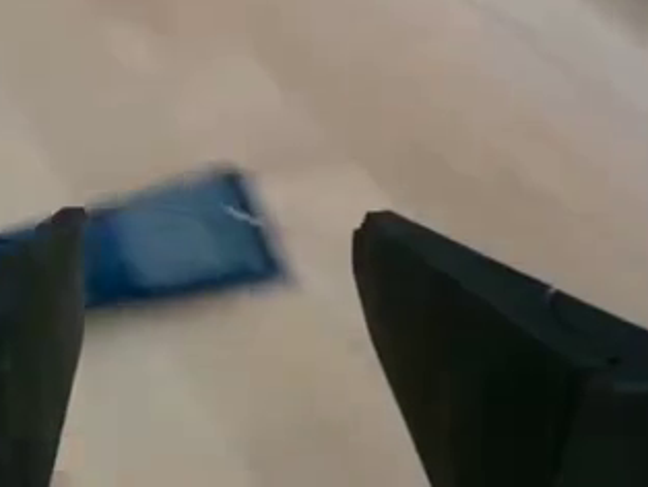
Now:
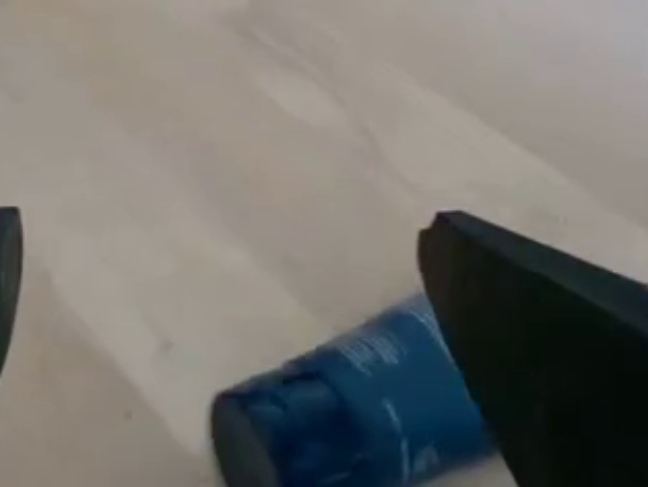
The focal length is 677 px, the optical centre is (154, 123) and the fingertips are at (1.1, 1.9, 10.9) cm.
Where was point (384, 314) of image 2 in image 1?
[128, 195]
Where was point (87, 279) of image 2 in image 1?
out of view
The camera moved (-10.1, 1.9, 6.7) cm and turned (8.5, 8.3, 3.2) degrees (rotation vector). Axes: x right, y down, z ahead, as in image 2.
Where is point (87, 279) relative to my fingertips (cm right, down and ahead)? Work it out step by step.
In image 1: out of view, so can't triangulate
Estimated depth ≈ 17.5 cm
Right of the camera = (x − centre x) × depth / focal length = (87 − 154) × 17.5 / 677 = -1.7 cm
Down from the camera = (y − centre y) × depth / focal length = (279 − 123) × 17.5 / 677 = 4.0 cm
Offset = (right, down, depth) − fingertips = (-1.7, 4.0, 17.5) − (1.1, 1.9, 10.9) = (-2.8, 2.1, 6.6) cm
Is that point where the fingertips would close? no
